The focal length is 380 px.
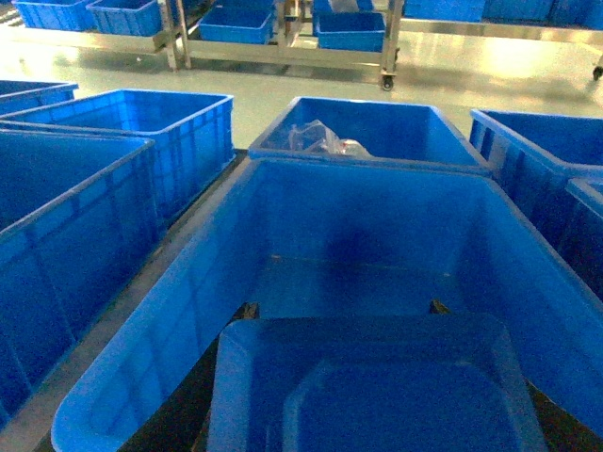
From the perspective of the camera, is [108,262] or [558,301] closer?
[558,301]

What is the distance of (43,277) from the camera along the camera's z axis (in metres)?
0.378

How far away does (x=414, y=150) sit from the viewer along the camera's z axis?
95.1 cm

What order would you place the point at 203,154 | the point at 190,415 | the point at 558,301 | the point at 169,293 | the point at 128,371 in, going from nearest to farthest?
the point at 190,415
the point at 128,371
the point at 169,293
the point at 558,301
the point at 203,154

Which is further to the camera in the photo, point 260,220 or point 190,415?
point 260,220

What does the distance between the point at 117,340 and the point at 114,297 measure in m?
0.318

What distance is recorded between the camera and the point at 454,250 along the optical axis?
1.802 feet

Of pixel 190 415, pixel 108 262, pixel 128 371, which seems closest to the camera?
pixel 190 415

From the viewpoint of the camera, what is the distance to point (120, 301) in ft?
1.639

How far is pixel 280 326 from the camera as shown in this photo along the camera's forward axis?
2.58 inches

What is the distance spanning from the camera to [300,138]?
0.778m

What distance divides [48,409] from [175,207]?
417mm

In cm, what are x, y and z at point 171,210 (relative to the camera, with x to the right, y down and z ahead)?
(-25.4, -4.4, 68.9)

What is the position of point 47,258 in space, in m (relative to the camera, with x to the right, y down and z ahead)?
(-0.268, 0.025, 0.383)

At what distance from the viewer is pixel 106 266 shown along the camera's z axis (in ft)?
1.599

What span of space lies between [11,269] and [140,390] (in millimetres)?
205

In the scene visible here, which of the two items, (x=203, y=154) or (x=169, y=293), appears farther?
(x=203, y=154)

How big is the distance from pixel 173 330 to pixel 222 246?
4.53 inches

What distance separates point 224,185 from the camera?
33.76 inches

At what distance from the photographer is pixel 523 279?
0.370 meters

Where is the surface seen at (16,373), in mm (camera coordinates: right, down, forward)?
(-275, 131, 351)

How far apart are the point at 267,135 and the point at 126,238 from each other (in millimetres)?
274

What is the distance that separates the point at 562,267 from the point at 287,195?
347 mm
